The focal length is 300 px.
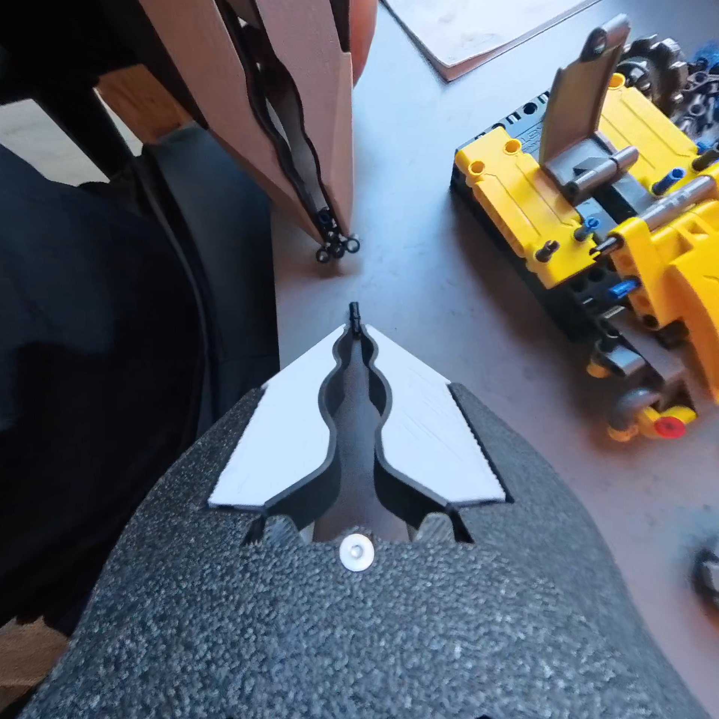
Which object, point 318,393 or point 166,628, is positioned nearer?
point 166,628

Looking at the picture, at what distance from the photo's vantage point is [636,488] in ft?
0.419

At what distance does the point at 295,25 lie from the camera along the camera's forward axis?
105mm

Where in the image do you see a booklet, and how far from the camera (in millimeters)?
(485, 34), 179 millimeters

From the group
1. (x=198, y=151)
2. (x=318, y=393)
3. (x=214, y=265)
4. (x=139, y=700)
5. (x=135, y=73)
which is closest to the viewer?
(x=139, y=700)

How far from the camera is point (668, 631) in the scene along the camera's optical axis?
0.117 meters

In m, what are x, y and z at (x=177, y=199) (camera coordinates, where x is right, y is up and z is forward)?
(-0.163, 0.143, 0.270)

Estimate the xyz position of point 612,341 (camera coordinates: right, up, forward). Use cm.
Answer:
(9.4, 0.7, 11.2)

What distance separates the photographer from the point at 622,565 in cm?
12.3

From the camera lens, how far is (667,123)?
0.118m

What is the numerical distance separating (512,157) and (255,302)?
0.688 ft

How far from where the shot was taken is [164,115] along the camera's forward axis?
2.555 ft

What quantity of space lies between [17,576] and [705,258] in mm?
345

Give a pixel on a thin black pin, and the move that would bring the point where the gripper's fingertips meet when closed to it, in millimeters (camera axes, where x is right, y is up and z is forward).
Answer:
(355, 312), offset (-2, 9, -3)

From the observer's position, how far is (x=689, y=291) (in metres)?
0.097

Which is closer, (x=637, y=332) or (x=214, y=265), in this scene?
(x=637, y=332)

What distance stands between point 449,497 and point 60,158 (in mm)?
1692

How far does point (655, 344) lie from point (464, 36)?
206mm

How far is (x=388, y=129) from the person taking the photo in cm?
17.6
